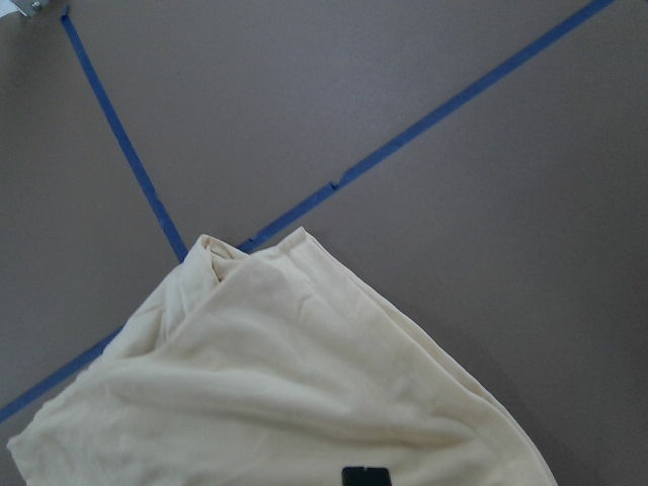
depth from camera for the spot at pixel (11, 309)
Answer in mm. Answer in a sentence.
The z-distance from the camera to the spot at pixel (11, 309) is 388mm.

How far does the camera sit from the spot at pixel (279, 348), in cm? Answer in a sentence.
The estimated depth of the spot at pixel (279, 348) from the camera is 30.9cm.

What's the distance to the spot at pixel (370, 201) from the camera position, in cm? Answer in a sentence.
Measured from the camera, the spot at pixel (370, 201) is 34.0cm away.

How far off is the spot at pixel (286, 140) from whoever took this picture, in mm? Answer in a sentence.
The depth of the spot at pixel (286, 140) is 375mm.

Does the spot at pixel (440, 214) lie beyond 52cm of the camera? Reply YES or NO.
NO

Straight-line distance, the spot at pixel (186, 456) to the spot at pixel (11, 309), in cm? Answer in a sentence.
The actual distance between the spot at pixel (186, 456) and the spot at pixel (11, 309) is close to 20.9cm.

